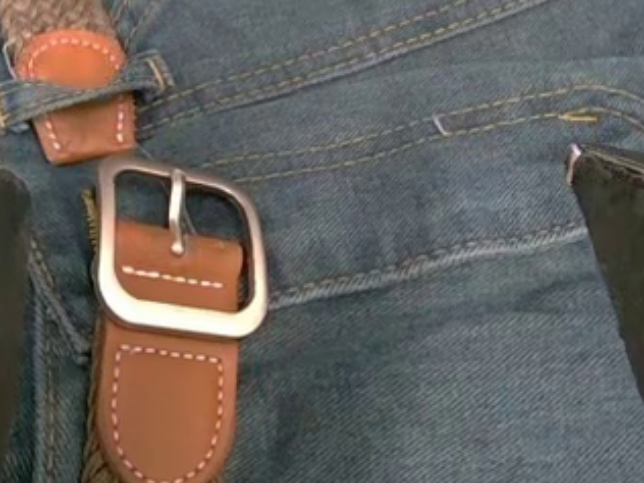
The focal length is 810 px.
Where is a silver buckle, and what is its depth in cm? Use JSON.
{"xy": [137, 312], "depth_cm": 16.8}
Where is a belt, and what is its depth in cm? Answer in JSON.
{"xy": [182, 292], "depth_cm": 17.6}
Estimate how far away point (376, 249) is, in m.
0.199
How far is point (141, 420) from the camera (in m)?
0.163
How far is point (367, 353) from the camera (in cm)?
18.7
